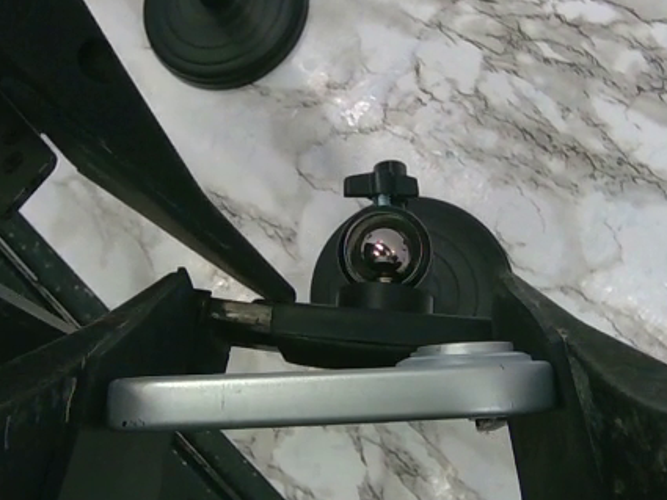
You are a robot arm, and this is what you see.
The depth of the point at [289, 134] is 39 cm.
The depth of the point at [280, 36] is 38 cm.
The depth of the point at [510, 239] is 35 cm.
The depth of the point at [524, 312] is 11 cm.
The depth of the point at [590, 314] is 33 cm.
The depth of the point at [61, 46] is 12 cm.
